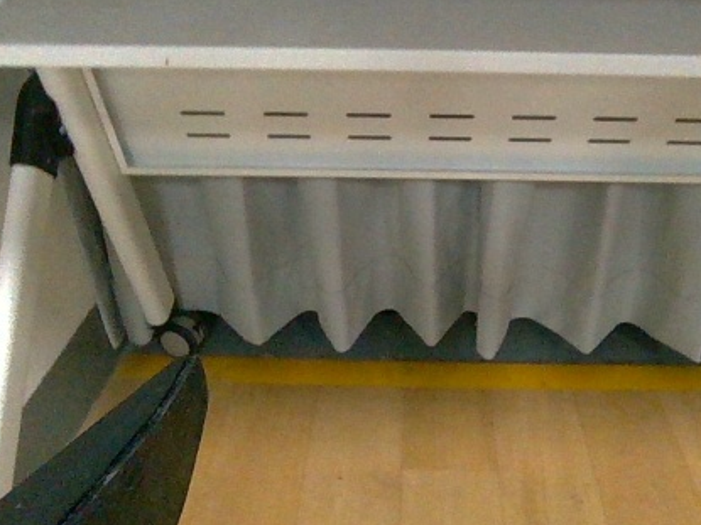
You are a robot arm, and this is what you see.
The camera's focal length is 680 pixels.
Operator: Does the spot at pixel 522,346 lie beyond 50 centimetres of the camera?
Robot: yep
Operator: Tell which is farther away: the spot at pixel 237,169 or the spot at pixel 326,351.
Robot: spot at pixel 326,351
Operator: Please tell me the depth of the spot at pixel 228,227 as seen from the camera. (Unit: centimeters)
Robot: 87.5
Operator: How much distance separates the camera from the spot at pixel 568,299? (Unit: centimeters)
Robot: 91.0
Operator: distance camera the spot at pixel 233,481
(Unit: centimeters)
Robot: 79.3
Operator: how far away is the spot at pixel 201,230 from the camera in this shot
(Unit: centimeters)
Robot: 91.4
